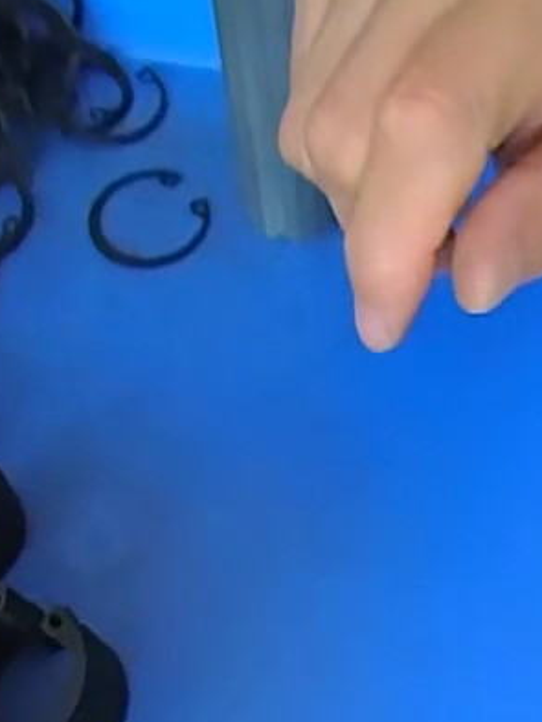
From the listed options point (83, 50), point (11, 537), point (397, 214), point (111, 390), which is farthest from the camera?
point (83, 50)

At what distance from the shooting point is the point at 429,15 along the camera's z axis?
19.9cm

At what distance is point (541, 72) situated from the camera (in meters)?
0.189

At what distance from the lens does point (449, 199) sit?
18.9 cm

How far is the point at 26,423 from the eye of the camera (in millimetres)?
296

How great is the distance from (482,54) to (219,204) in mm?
153

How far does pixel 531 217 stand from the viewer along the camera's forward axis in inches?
7.43

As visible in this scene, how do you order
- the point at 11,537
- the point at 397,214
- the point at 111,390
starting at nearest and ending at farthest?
the point at 397,214, the point at 11,537, the point at 111,390

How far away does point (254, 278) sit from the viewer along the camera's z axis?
1.020 feet

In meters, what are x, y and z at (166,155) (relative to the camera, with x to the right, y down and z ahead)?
(-0.031, -0.061, 0.342)

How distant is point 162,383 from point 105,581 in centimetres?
5.8

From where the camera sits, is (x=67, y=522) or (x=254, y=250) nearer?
(x=67, y=522)

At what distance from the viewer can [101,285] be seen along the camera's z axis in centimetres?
32.0

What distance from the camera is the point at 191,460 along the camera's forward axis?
0.927 ft

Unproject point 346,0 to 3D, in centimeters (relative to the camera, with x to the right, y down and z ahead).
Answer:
(1.5, -6.8, 21.6)

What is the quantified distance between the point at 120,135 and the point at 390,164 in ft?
0.578

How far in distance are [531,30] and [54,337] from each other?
0.562 feet

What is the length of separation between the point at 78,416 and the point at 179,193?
0.079 meters

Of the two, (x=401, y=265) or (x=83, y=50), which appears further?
(x=83, y=50)

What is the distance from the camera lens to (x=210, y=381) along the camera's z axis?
11.63 inches

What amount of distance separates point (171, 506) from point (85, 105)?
139mm

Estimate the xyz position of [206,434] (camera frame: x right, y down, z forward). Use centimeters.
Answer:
(-1.7, 2.0, 28.5)

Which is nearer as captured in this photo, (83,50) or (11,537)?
(11,537)
